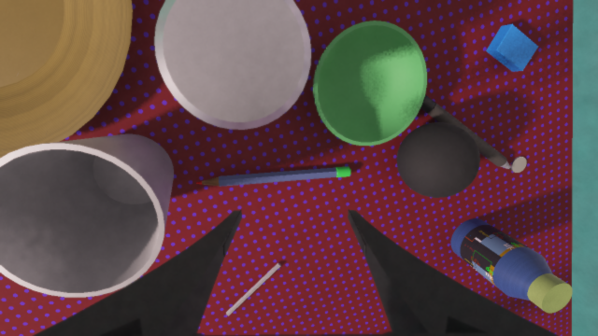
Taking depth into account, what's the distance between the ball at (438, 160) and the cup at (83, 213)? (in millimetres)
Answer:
Around 270 mm.
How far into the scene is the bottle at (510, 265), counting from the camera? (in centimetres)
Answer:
Around 26.7 cm.
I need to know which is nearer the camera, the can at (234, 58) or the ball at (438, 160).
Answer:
The can.
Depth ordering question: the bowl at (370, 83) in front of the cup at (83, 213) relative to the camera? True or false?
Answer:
False.
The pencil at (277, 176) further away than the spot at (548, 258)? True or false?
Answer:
False.
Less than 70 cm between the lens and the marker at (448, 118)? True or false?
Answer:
True.
